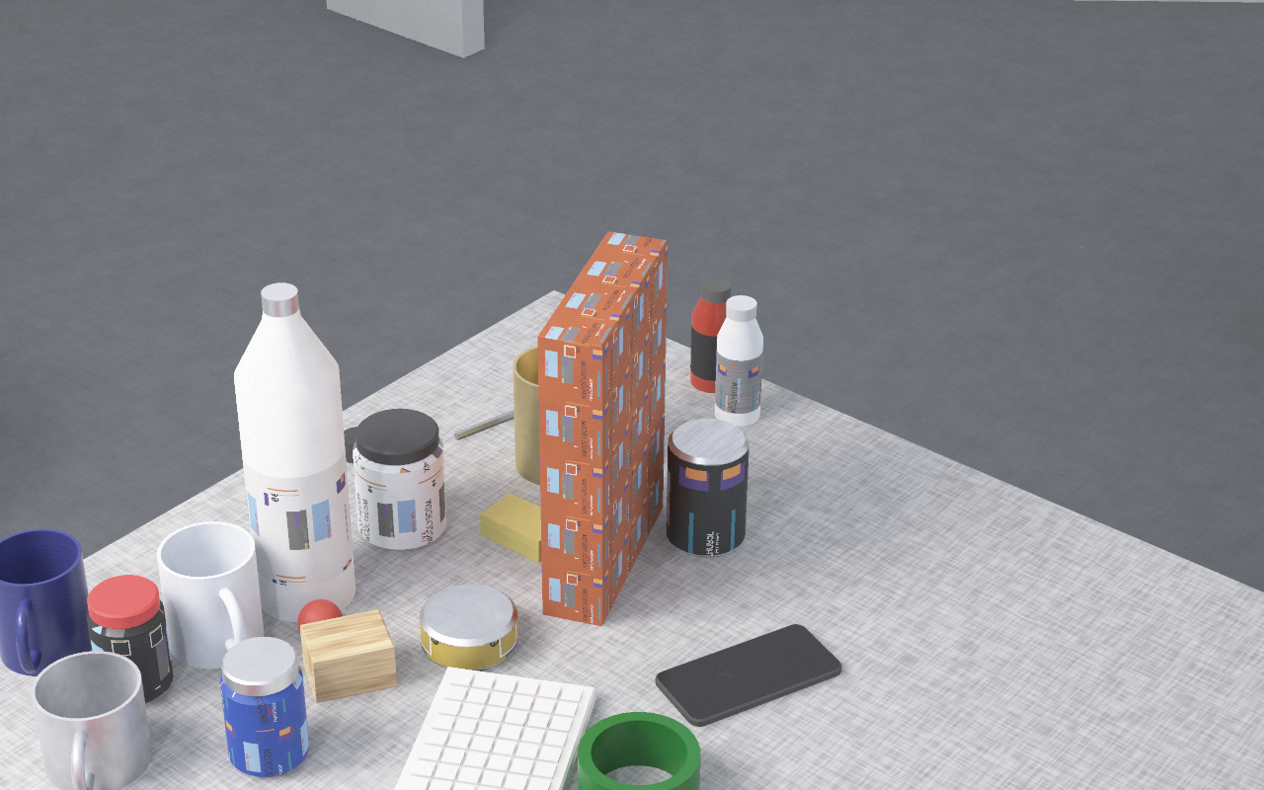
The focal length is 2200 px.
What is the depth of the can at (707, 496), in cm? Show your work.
Physical size ≈ 12.6 cm
Opposite edges: (706, 556), (709, 419)
Apparent size = sqrt((709 - 706)^2 + (556 - 419)^2) = 137 px
Distance = focal length * physical size / apparent size = 2200 * 12.6 / 137 = 202.3 cm
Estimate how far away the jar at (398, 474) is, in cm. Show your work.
Physical size ≈ 13.1 cm
Opposite edges: (395, 408), (403, 550)
Apparent size = sqrt((403 - 395)^2 + (550 - 408)^2) = 142 px
Distance = focal length * physical size / apparent size = 2200 * 13.1 / 142 = 203.0 cm
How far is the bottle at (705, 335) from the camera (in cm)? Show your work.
Physical size ≈ 12.2 cm
Opposite edges: (697, 389), (715, 277)
Apparent size = sqrt((715 - 697)^2 + (389 - 277)^2) = 113 px
Distance = focal length * physical size / apparent size = 2200 * 12.2 / 113 = 237.5 cm
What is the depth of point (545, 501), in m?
1.885
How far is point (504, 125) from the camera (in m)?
4.615
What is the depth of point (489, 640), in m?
1.872
